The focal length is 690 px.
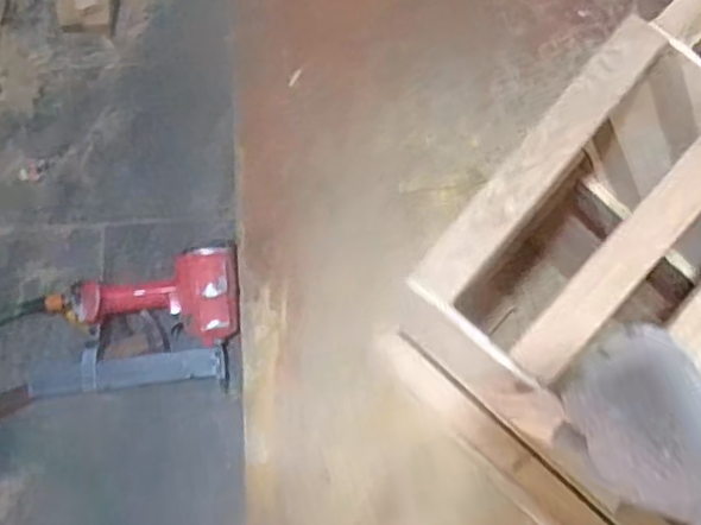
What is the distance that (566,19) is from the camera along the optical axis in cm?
124.6

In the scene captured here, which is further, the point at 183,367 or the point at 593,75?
the point at 183,367

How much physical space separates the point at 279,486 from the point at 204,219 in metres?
0.46

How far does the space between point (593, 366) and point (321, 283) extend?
0.68 meters

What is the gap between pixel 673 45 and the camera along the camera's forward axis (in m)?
0.55

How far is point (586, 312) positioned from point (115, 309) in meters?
0.79

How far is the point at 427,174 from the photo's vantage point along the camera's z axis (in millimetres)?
1164

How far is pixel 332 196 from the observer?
1164 millimetres

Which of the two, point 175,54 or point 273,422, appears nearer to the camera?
point 273,422

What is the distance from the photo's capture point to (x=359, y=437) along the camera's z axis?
1.09m

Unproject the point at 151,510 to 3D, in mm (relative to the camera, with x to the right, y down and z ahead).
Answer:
(-320, 398, 1111)

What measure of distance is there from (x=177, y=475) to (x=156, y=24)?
2.635ft

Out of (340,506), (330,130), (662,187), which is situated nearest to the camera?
(662,187)

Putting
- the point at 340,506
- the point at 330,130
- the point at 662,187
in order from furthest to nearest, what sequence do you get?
the point at 330,130, the point at 340,506, the point at 662,187

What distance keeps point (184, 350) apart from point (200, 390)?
0.228 ft

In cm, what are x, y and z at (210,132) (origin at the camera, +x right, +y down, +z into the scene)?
(-24.5, -22.8, 121.4)

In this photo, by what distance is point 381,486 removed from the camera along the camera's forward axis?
108.4 centimetres

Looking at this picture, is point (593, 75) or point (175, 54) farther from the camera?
point (175, 54)

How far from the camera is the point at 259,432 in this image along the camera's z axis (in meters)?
1.10

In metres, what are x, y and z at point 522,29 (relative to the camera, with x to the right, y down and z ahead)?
(0.307, -0.418, 1.238)

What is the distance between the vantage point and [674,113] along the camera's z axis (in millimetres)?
610

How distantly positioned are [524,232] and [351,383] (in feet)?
2.10

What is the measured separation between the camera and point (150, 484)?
1.12m
